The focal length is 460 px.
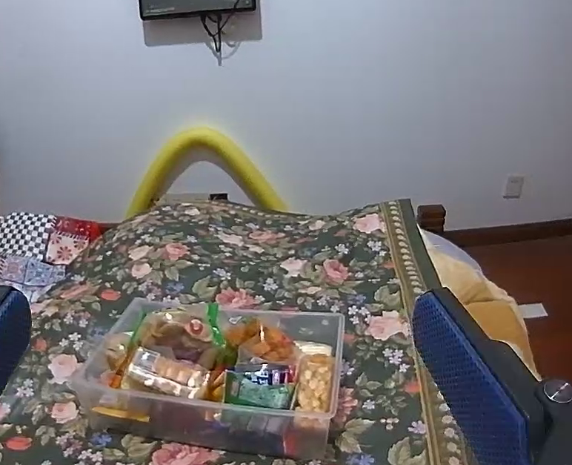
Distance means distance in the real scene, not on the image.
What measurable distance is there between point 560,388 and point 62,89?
5.792 ft

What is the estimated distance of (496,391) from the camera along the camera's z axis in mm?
85

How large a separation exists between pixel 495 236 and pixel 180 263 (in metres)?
1.573

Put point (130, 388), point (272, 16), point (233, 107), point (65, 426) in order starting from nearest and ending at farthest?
1. point (130, 388)
2. point (65, 426)
3. point (272, 16)
4. point (233, 107)

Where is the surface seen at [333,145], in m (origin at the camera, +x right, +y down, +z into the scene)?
(0.176, -0.310, 1.644)

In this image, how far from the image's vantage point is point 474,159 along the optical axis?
1691mm

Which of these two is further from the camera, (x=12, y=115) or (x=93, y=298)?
(x=12, y=115)

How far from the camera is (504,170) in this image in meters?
1.718

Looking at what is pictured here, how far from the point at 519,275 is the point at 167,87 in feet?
5.024

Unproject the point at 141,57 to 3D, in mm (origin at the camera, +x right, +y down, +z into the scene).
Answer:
(-503, -611, 1469)

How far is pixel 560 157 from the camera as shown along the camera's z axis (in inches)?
67.04

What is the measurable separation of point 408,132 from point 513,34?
57.4 cm

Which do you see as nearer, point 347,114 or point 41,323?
point 41,323

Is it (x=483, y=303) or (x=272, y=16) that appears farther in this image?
(x=272, y=16)

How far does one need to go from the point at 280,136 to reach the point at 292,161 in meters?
0.105

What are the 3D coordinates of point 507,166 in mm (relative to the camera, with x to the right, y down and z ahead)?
(912, -237, 1711)

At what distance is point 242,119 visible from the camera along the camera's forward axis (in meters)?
1.587

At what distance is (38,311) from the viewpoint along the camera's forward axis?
23.91 inches

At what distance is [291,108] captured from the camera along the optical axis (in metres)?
1.575

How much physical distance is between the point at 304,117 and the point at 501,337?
3.975ft

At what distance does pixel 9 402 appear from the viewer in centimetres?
45.1

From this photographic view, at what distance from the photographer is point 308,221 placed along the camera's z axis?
0.959 m

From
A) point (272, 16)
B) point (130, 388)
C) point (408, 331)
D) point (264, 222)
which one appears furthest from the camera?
point (272, 16)
